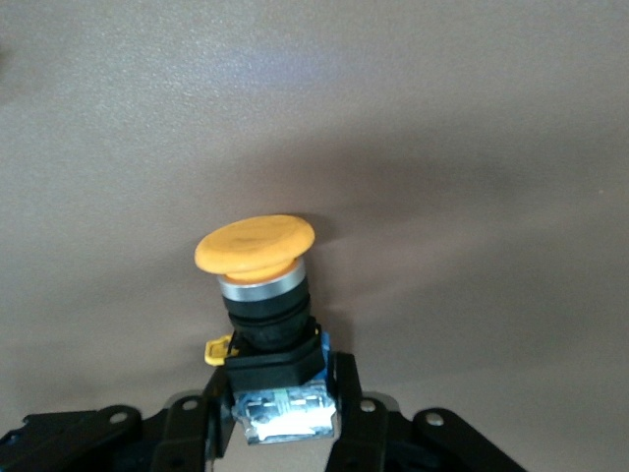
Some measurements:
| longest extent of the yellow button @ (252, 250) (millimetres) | 39 |
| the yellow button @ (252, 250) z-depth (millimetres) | 120 |
